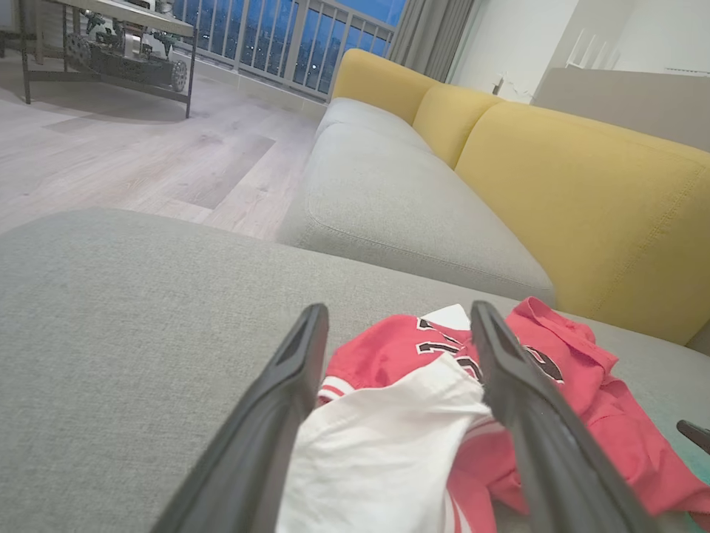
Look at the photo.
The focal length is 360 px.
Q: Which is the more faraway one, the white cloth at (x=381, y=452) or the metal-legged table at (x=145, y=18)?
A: The metal-legged table is more distant.
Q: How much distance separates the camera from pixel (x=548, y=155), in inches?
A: The camera is 37.2 in from pixel (x=548, y=155).
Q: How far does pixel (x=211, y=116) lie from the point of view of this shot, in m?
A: Around 2.346 m.
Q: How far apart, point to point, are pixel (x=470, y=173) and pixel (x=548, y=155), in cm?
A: That's roughly 50.8 cm.
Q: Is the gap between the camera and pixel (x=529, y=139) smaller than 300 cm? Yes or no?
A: Yes.
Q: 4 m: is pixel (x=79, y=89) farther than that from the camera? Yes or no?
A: No.
